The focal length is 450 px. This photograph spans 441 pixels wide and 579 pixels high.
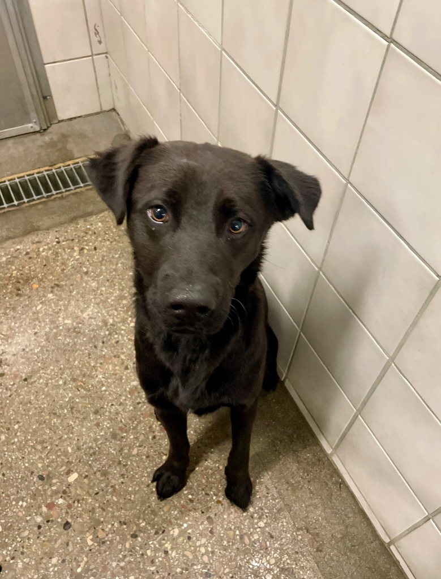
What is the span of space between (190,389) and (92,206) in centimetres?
135

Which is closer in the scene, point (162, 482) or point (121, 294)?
point (162, 482)

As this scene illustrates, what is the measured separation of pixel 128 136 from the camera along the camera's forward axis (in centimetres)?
241

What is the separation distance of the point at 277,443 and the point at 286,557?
326 millimetres

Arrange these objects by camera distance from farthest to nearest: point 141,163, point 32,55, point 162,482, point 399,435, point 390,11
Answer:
1. point 32,55
2. point 162,482
3. point 399,435
4. point 141,163
5. point 390,11

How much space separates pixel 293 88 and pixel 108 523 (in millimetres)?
1268

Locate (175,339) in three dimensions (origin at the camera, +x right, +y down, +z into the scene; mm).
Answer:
(-99, 111, 1004)

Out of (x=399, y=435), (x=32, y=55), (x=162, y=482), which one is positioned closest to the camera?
(x=399, y=435)

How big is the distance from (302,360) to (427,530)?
0.56m

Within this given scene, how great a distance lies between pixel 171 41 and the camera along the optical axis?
61.8 inches

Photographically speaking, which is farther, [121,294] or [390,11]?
[121,294]

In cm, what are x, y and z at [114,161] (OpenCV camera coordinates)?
(-21, -26, 91)

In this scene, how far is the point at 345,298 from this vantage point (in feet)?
3.69

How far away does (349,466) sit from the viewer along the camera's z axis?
1.39m

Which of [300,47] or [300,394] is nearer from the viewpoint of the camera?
[300,47]

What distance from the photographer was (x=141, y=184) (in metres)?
0.89

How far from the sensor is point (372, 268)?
3.24 ft

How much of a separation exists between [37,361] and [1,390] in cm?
15

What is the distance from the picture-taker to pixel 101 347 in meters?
1.66

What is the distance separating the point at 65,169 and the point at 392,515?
1993 mm

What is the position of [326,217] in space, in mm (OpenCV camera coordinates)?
(254, -173, 1083)

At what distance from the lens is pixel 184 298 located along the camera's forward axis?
2.45ft

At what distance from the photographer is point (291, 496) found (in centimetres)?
138
